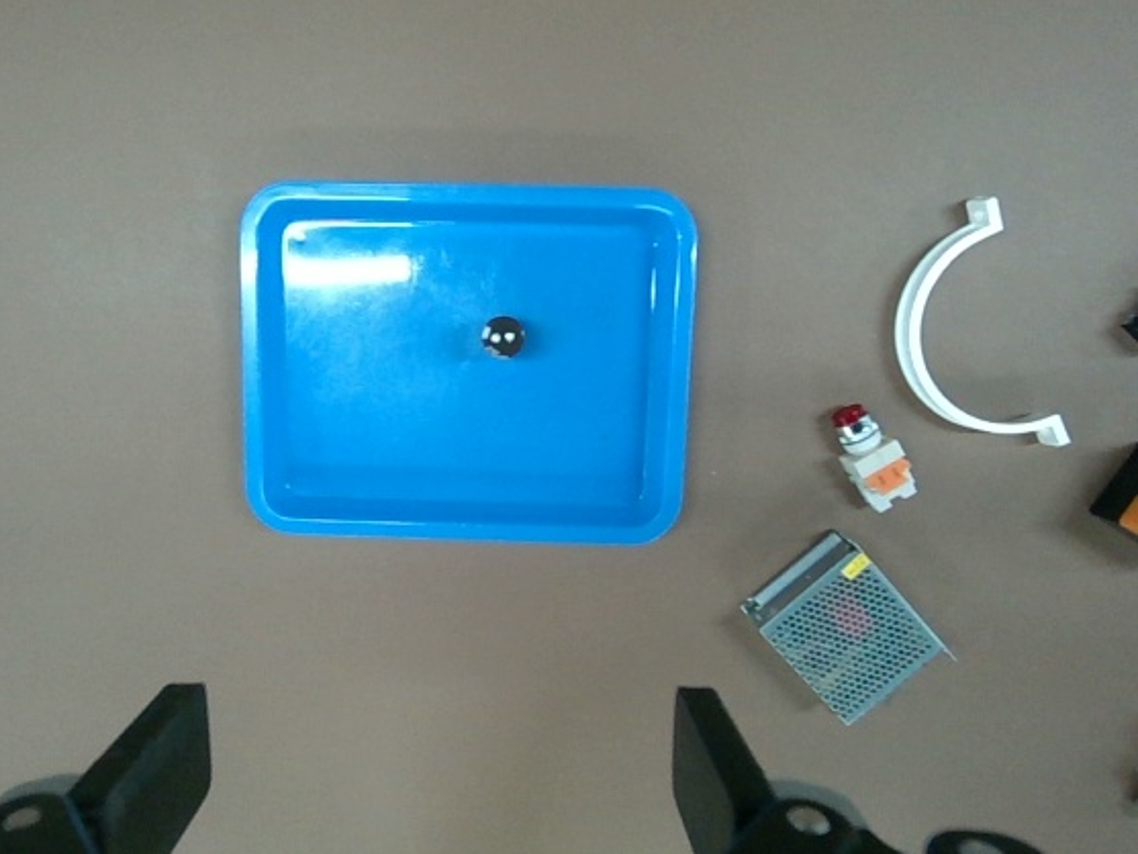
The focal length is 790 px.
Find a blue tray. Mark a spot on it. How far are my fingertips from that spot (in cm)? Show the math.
Where the fingertips would meet: at (440, 731), depth ≈ 16.4 cm
Blue tray: at (395, 421), depth ≈ 62.5 cm
Ahead = object depth - fingertip depth = 62.5 - 16.4 = 46.1 cm
Right of the fingertips ≈ -6.5 cm
Down from the fingertips ≈ -7.0 cm
Total distance = √(ahead² + right² + down²) = √(46.1² + (-6.5)² + (-7.0)²) = 47.1 cm
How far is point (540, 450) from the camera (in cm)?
62.7
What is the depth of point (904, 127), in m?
0.59
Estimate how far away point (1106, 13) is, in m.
0.57
